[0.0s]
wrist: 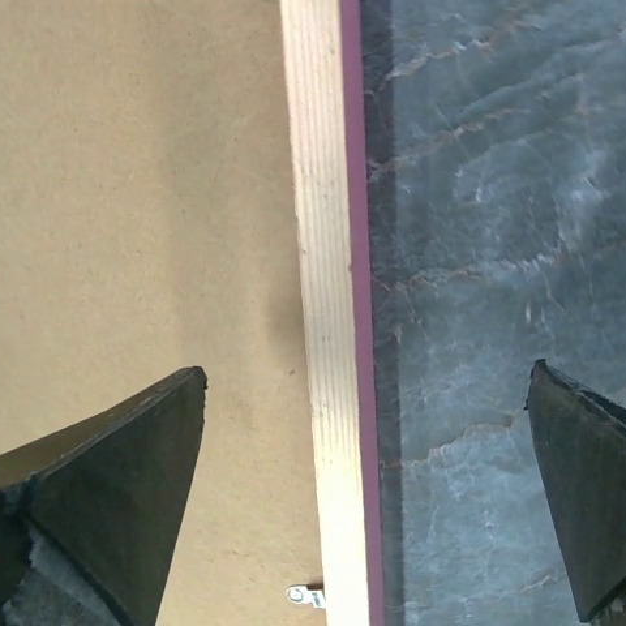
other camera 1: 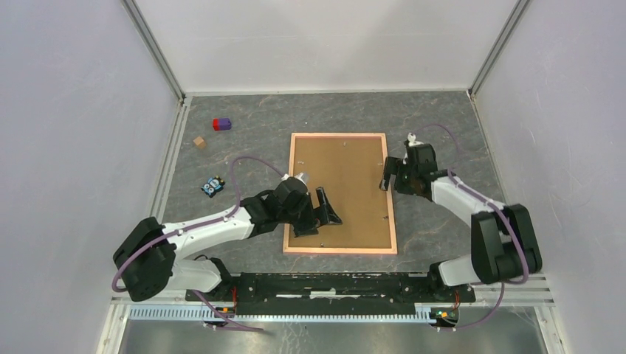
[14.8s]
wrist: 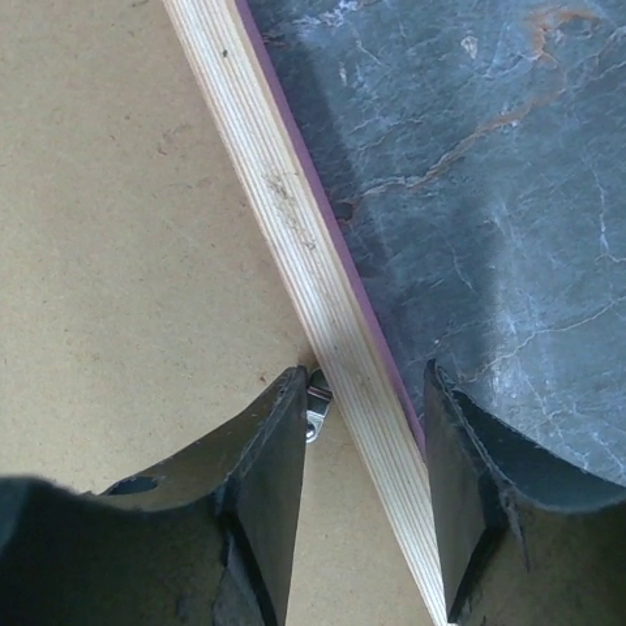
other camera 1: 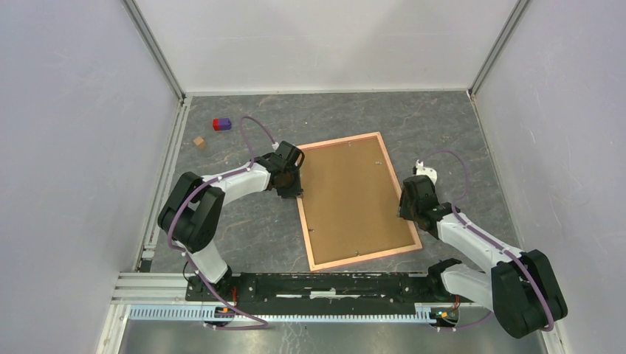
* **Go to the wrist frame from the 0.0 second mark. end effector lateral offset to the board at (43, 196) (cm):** 10.8 left
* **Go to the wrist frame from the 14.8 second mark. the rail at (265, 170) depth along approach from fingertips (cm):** 3.7
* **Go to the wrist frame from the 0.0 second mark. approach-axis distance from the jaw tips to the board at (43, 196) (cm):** 6.7
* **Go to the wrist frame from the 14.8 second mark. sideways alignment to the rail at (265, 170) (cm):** 2.5 left
